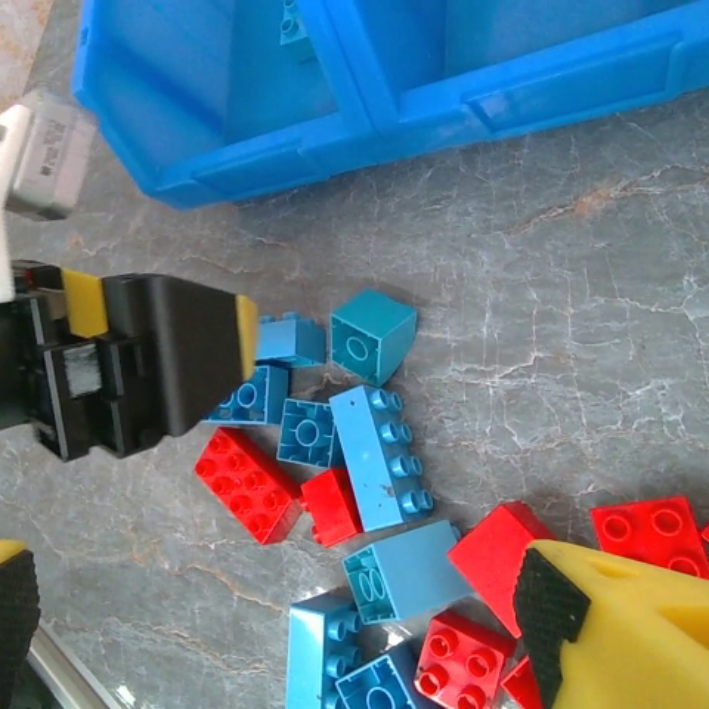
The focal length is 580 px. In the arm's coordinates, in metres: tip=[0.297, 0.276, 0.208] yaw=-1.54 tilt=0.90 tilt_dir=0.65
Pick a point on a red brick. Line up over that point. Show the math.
Red brick: at (250, 482)
Where the gripper would land: (531, 521)
Offset right in the image ≈ -0.141 m
Offset up in the image ≈ 0.017 m
Image right, in the arm's axes = (cos(yaw), sin(yaw)) = (cos(-1.54), sin(-1.54)) = (0.031, -1.000)
Image up, in the arm's axes = (-sin(yaw), cos(yaw)) = (1.000, 0.031)
Move = offset right * image right + offset up * image up = -0.141 * (0.031, -1.000) + 0.017 * (1.000, 0.031) = (0.013, 0.142) m
New position = tip + move = (0.297, 0.276) + (0.013, 0.142) = (0.310, 0.418) m
Distance to move = sqrt(0.013^2 + 0.142^2) = 0.143 m
Lined up before the move (within 0.02 m)? 0.143 >= 0.02, so no
